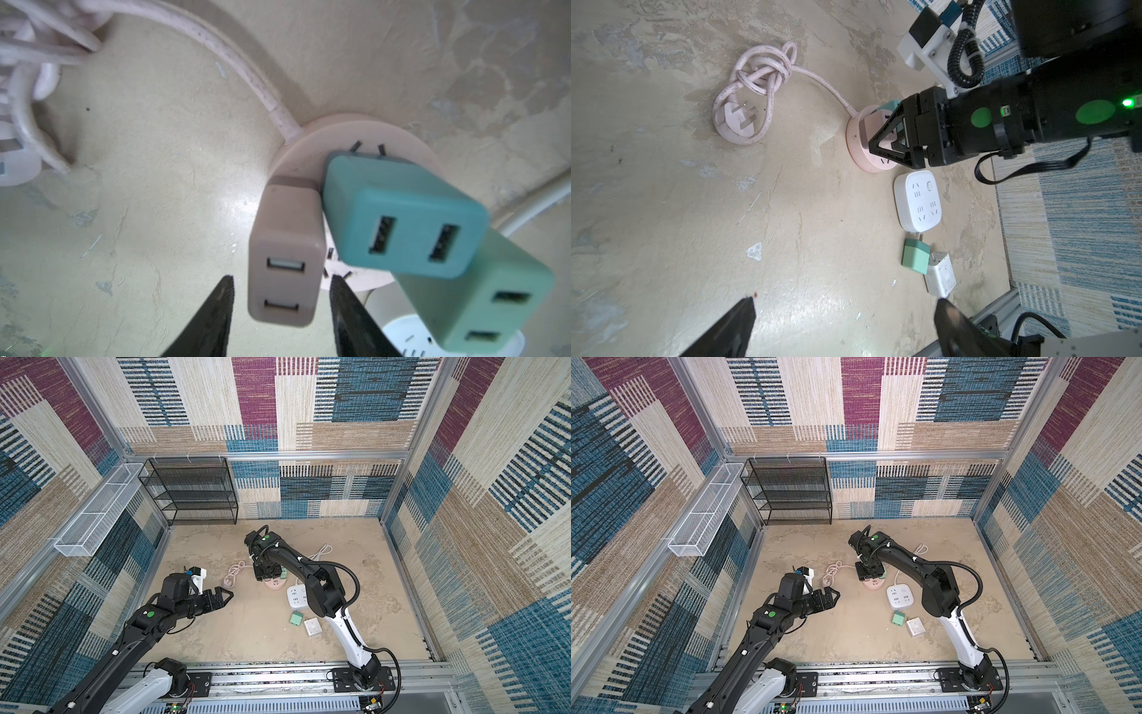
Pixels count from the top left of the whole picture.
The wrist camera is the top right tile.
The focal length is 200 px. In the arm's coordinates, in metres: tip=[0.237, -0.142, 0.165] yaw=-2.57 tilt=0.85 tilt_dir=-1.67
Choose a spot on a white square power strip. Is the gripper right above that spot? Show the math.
White square power strip: at (918, 201)
Where the gripper would land: (761, 243)
Offset right in the picture ≈ 0.252 m
Offset up in the picture ≈ 0.045 m
Picture right, in the arm's axes = (cos(yaw), sin(yaw)) = (cos(-2.57), sin(-2.57)) = (-0.841, -0.541)
Picture up, in the arm's axes = (-sin(yaw), cos(yaw)) = (0.541, -0.841)
Move = offset right × picture right + offset up × picture up = 0.252 × (-0.841, -0.541) + 0.045 × (0.541, -0.841) = (-0.188, -0.174) m
Goal = tip + move = (0.237, -0.142) + (-0.188, -0.174) = (0.049, -0.316) m
Distance to move = √((-0.188)² + (-0.174)²) = 0.256 m
Lined up (within 0.02 m)? 0.256 ≥ 0.02, so no
